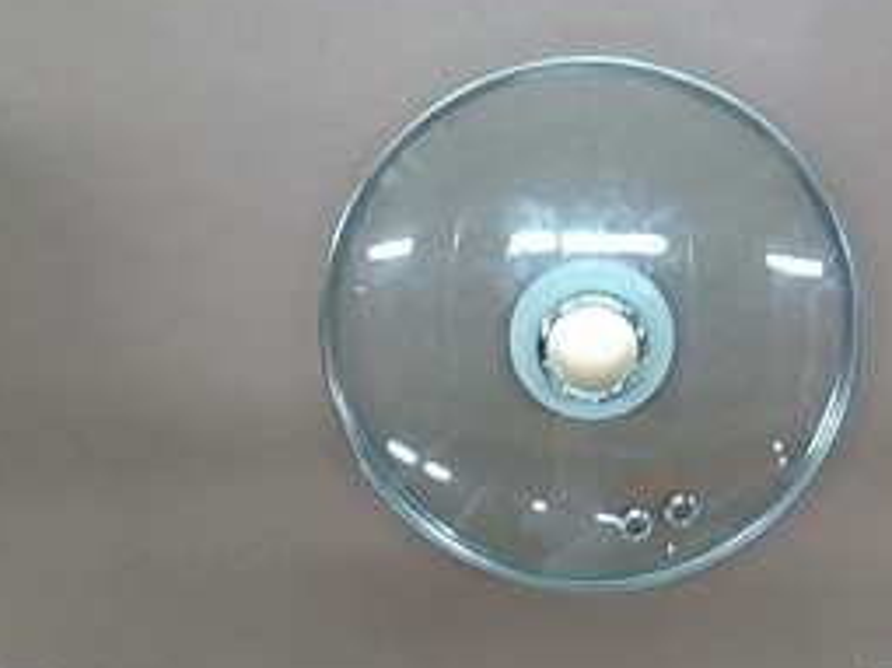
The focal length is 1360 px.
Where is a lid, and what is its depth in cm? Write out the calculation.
Location: (592, 267)
Endpoints: (323, 323), (855, 323)
Size in the image = 855 - 323 = 532 px
Real size ~ 23.8 cm
Depth = focal length * real size / size in the image = 1360 * 23.8 / 532 = 60.8 cm
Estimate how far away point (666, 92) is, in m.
0.605
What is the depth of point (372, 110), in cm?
60.8
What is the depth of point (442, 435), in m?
0.612
